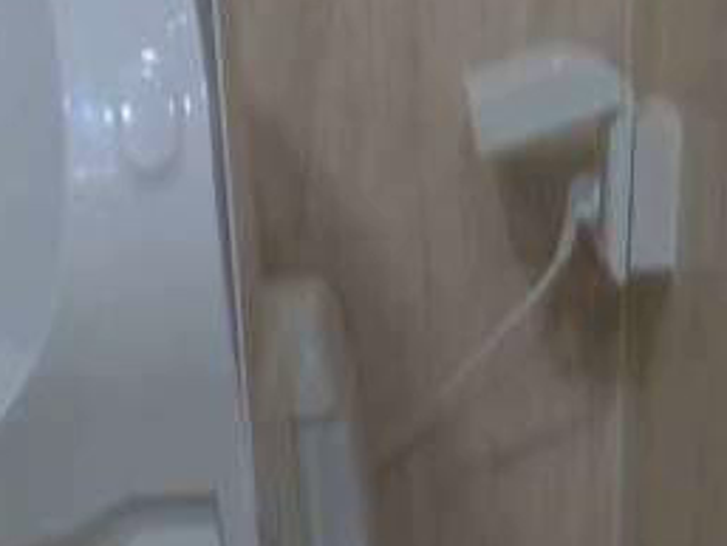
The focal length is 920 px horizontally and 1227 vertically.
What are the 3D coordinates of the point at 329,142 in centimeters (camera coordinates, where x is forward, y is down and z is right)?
(72.0, -7.4, -2.6)

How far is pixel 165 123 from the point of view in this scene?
1.386 feet

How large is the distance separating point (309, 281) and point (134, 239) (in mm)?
251

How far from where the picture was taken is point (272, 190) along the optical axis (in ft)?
2.407

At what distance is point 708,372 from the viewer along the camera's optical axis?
535 mm

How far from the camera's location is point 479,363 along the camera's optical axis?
29.00 inches

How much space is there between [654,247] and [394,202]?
208 mm

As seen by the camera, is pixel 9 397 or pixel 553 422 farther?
pixel 553 422

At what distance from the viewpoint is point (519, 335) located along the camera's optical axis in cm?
73.3

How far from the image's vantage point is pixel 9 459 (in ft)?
1.488

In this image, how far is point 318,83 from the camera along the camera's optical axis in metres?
0.714

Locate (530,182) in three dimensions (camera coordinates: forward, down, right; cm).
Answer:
(71.2, -5.1, 12.8)

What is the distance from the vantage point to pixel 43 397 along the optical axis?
442 millimetres

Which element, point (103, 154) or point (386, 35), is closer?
point (103, 154)

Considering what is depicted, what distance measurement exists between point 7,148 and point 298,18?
10.50 inches

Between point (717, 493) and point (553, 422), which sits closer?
point (717, 493)

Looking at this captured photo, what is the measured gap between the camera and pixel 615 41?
27.38 inches

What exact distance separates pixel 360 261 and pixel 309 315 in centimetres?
10.0

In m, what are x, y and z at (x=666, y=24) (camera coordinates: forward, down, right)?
(0.611, -0.120, 0.196)

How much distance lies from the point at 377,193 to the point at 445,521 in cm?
21.1

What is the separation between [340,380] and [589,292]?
209mm
